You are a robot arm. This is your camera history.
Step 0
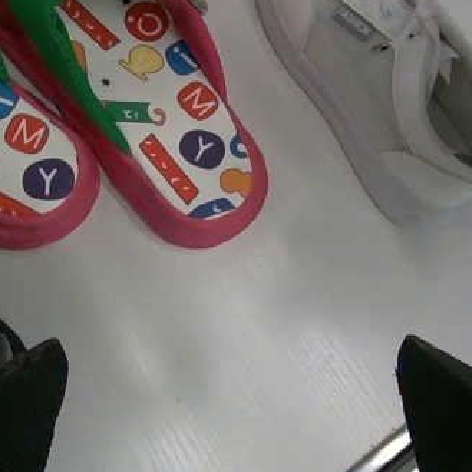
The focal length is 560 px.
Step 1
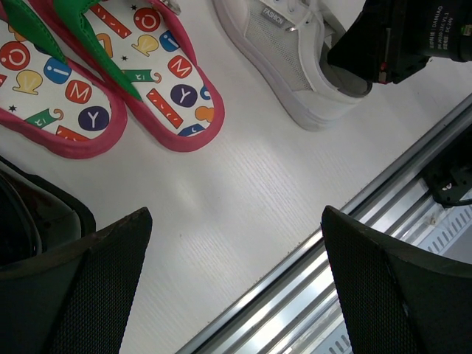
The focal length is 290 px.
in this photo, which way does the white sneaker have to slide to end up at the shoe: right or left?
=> left
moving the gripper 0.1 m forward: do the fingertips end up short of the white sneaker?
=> Yes
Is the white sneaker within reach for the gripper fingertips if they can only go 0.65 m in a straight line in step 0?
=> Yes
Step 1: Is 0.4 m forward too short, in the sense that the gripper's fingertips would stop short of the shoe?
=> No
